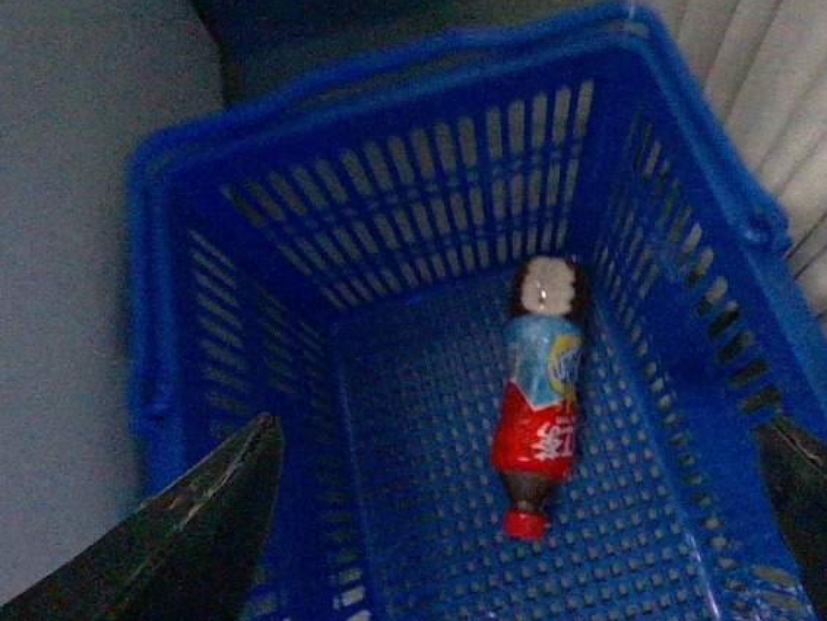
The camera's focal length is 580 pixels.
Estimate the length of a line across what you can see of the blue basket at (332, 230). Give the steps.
Real span: about 33.6 cm
Edges: (134, 327), (815, 324)
Span in pixels = sqrt((815 - 134)^2 + (327 - 324)^2) = 681 px
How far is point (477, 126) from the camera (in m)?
0.373
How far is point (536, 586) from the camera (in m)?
0.456
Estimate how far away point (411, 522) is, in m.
0.487
